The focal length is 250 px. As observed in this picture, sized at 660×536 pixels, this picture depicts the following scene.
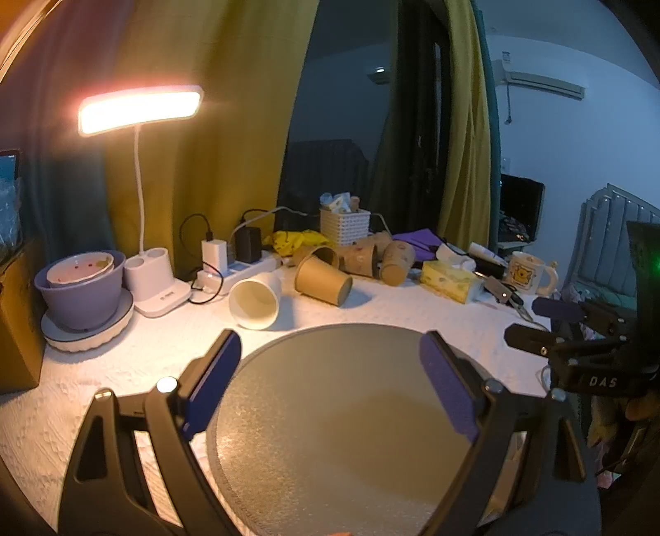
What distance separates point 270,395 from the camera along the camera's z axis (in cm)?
21.9

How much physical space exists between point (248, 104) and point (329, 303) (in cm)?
38.5

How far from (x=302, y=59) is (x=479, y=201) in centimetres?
103.4

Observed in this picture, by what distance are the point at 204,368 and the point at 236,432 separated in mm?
139

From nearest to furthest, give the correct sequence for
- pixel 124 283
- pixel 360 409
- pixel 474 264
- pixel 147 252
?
pixel 360 409, pixel 124 283, pixel 147 252, pixel 474 264

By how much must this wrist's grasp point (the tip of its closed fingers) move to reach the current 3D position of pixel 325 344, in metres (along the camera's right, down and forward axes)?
(-0.004, 0.061, 0.176)

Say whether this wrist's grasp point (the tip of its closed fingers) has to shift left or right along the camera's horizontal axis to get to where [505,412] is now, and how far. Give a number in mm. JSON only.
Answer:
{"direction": "right", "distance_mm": 56}

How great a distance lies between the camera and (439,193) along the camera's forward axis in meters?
1.09

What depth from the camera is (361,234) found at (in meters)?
0.61

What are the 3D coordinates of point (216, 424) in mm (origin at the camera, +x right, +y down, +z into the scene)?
(-97, 137, 174)

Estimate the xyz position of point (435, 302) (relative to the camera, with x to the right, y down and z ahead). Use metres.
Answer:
(0.196, 0.064, 0.429)

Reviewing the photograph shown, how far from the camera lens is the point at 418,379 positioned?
25.1 cm

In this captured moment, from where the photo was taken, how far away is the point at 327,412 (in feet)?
0.68

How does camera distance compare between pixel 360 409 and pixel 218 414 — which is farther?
pixel 360 409

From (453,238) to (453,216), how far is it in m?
0.10

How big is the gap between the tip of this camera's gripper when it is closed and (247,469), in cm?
13.3

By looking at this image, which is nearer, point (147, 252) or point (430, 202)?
point (147, 252)

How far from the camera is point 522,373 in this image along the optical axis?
244 mm

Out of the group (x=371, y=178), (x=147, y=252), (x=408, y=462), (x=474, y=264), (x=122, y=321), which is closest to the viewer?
(x=408, y=462)

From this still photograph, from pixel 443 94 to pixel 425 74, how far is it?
13.9 centimetres

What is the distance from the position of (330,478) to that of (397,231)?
1.21m

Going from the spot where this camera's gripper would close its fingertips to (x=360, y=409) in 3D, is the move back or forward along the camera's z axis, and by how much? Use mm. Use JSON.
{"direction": "forward", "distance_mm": 81}

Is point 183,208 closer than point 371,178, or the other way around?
point 183,208

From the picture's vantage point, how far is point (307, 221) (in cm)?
63.4

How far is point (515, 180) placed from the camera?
140.9 cm

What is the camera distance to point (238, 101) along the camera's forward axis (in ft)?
1.18

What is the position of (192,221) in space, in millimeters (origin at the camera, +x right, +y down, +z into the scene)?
(-248, -84, 408)
